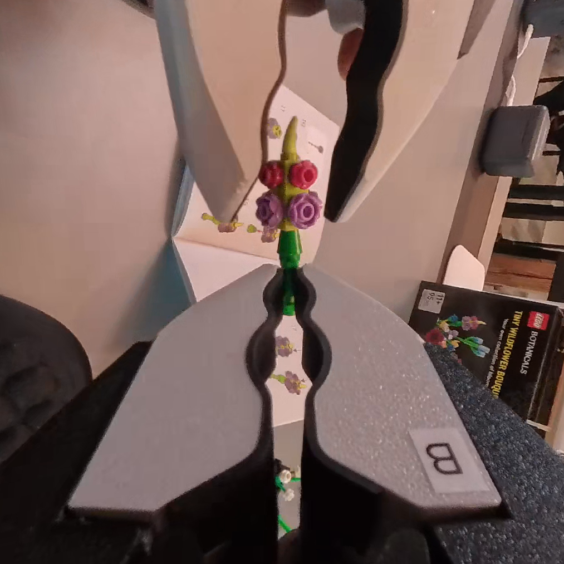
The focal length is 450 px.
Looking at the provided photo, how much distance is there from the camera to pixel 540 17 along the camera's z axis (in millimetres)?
553

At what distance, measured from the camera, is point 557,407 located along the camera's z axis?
464 millimetres

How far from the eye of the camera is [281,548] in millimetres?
243

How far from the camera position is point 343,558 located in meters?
0.188

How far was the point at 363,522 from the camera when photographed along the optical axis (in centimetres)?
6.7

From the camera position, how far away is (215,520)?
68 millimetres

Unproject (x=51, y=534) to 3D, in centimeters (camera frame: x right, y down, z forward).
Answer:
(-3.1, 3.4, 6.0)

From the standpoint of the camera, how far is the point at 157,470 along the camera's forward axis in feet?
0.225

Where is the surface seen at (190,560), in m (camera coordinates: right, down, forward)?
(-0.011, 0.036, 0.056)

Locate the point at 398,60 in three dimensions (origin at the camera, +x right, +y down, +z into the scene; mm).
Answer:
(30, -56, 116)

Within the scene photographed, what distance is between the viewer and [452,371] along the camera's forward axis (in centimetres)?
8.7

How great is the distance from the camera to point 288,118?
0.271 meters
